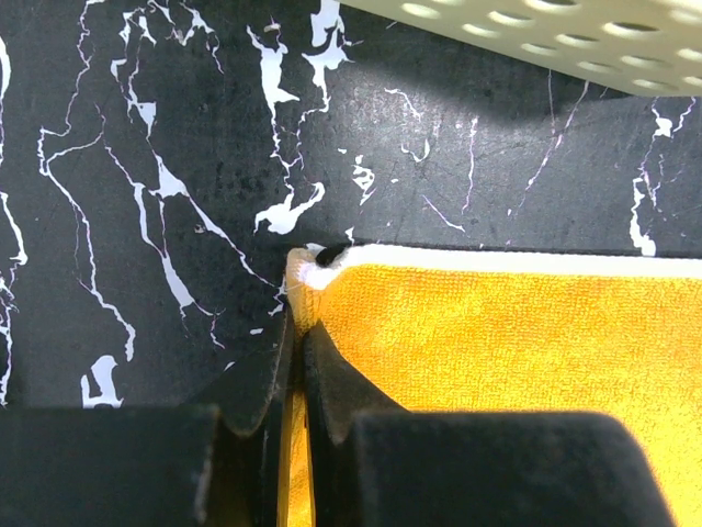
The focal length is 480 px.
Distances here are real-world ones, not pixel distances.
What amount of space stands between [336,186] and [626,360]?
0.11m

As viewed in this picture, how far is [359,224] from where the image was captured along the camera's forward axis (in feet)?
0.47

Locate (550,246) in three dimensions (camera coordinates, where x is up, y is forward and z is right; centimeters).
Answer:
(0.5, 15.3, 6.1)

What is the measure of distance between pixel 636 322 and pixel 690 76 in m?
0.08

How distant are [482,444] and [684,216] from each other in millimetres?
156

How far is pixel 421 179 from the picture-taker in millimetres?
142

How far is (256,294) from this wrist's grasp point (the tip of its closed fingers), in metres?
0.02

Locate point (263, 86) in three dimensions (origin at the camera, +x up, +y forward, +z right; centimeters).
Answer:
(4.9, 12.9, -2.4)

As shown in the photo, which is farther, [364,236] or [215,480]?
[364,236]

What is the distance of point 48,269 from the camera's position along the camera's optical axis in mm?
136

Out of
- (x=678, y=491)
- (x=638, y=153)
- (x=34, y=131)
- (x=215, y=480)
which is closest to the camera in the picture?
(x=215, y=480)

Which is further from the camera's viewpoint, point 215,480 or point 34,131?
point 34,131

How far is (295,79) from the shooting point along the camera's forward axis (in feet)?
0.43

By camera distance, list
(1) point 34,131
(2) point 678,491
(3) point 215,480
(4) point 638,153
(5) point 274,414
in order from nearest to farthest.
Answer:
(3) point 215,480
(5) point 274,414
(1) point 34,131
(4) point 638,153
(2) point 678,491

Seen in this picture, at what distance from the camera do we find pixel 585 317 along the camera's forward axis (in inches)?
6.20

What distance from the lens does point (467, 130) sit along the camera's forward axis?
0.14 metres

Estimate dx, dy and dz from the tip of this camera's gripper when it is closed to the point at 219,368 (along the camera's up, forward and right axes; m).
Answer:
(-0.014, 0.003, -0.026)

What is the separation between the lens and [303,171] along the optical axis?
0.14m

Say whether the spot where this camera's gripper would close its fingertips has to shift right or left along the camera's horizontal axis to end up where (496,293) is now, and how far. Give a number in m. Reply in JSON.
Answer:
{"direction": "right", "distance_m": 0.061}

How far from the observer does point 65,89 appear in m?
0.12

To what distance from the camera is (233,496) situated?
5.0 centimetres

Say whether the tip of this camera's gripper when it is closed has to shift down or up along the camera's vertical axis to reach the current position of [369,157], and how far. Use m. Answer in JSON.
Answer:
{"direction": "up", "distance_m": 0.051}

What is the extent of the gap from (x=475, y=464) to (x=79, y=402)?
15.7 centimetres

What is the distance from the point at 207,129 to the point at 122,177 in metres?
0.03

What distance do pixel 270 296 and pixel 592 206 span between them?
0.10m

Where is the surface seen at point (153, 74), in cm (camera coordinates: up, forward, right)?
(5.2, 12.5, -5.4)
